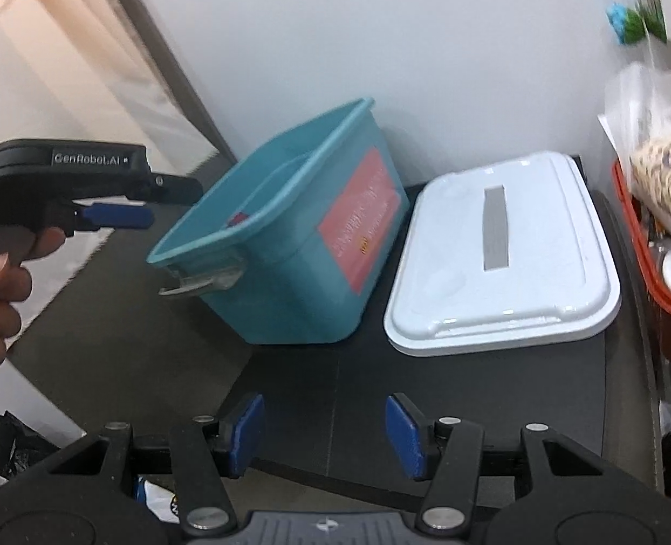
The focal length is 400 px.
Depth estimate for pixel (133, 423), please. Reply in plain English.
Roughly 34.4 centimetres.
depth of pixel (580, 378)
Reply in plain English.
Pixel (580, 378) sits about 22.5 centimetres away.
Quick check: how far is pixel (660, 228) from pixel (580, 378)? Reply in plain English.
Around 12.7 centimetres.
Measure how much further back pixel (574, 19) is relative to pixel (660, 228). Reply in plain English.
Pixel (574, 19) sits 8.8 centimetres further back.
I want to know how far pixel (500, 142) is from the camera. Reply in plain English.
Estimated at 45.2 centimetres.
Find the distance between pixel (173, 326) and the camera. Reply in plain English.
41.8 centimetres, roughly.
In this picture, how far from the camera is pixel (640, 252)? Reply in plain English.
The camera is 22.2 centimetres from pixel (640, 252).
